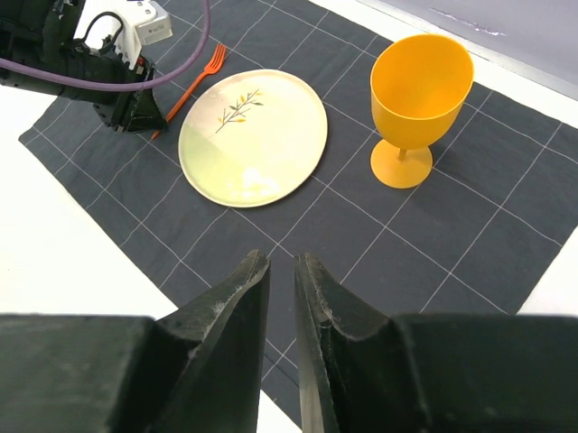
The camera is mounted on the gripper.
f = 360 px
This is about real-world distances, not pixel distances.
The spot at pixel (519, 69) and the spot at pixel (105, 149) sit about 59.1 cm from each other.
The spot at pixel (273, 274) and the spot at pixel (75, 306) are 27.7 cm apart.
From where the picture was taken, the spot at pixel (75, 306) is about 47.5 cm away.
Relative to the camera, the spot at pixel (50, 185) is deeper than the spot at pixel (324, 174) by 8.6 cm.
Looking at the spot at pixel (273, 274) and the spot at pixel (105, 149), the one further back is the spot at pixel (105, 149).
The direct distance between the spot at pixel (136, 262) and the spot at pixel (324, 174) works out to 27.7 cm.
